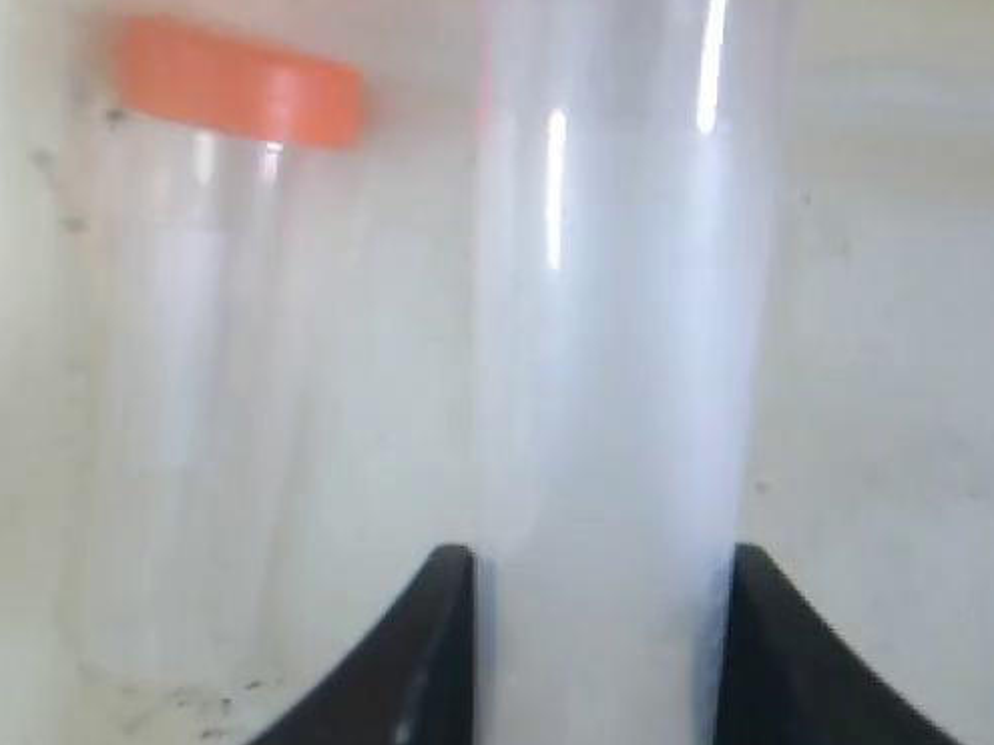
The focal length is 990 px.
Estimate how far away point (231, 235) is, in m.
0.165
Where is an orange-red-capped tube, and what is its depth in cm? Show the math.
Pixel: (191, 75)
Edge pixels: (227, 134), (251, 40)
Size in the image = sqrt((251 - 227)^2 + (134 - 40)^2) = 97 px
True size ≈ 1.5 cm
Distance = focal length * true size / size in the image = 990 * 1.5 / 97 = 15.3 cm
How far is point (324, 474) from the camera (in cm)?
17.2
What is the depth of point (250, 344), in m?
0.169
